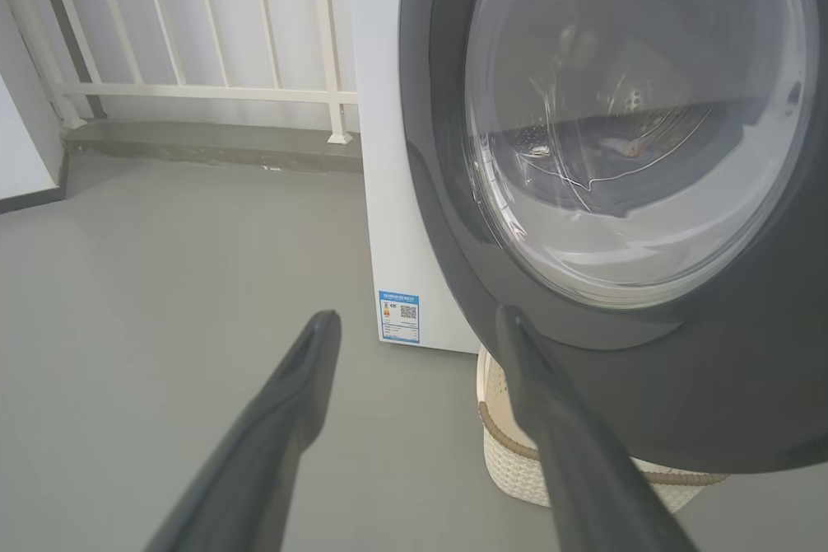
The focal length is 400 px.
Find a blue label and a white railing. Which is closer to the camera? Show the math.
Blue label: pixel (399, 317), depth ≈ 65.7 cm
White railing: pixel (215, 91), depth ≈ 127.4 cm
Depths: 65.7 < 127.4
Closer to the camera: blue label
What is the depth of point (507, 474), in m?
0.462
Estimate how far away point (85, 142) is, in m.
1.418
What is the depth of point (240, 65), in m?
1.216
